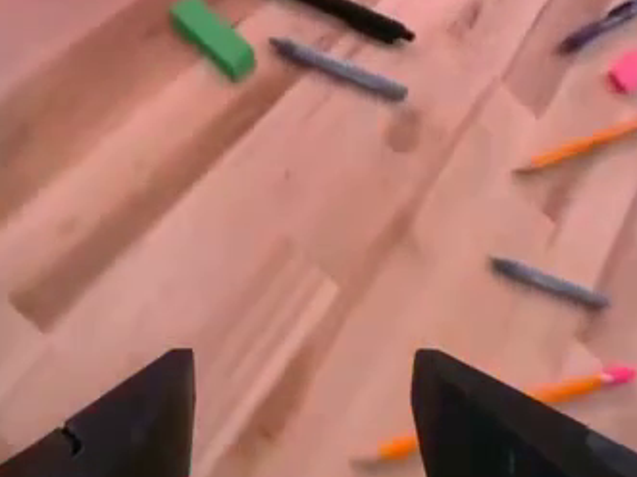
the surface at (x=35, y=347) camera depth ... 24 cm
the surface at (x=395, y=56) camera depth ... 39 cm
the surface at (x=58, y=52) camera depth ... 29 cm
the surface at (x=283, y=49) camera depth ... 35 cm
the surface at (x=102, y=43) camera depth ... 30 cm
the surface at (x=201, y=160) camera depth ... 30 cm
